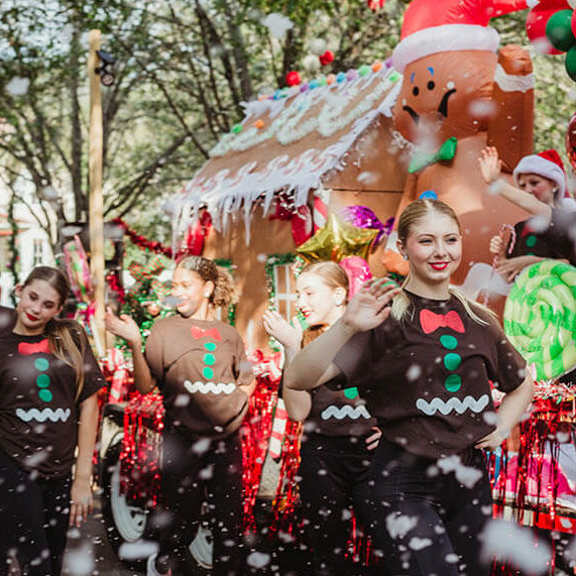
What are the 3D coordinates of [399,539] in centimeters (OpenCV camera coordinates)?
(34, 76, 255)

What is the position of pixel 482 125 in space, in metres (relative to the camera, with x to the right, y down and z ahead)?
(1.22, -1.02, 5.28)

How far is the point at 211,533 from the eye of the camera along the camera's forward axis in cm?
457

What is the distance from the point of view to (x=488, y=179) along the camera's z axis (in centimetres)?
489

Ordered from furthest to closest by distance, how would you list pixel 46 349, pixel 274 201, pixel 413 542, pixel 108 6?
pixel 108 6, pixel 274 201, pixel 46 349, pixel 413 542

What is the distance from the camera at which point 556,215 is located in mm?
4363

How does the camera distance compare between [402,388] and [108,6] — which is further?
[108,6]

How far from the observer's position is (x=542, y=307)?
155 inches

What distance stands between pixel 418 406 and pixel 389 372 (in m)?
0.14

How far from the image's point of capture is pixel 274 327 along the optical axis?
2.91 metres

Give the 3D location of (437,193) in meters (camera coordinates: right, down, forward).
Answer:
(0.94, -0.60, 5.31)

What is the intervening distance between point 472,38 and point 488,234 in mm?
1246

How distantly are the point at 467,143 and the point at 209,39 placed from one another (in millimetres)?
8604

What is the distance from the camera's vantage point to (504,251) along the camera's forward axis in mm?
4833

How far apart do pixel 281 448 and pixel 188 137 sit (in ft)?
39.6

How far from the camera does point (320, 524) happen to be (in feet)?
11.2

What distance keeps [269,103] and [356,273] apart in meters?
4.58

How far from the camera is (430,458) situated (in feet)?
8.59

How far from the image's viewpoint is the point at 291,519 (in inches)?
167

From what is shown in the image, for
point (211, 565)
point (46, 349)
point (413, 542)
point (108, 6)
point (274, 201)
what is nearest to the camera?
point (413, 542)

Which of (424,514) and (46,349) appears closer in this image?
(424,514)

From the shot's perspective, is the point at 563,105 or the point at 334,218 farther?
the point at 563,105

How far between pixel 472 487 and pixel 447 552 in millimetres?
238
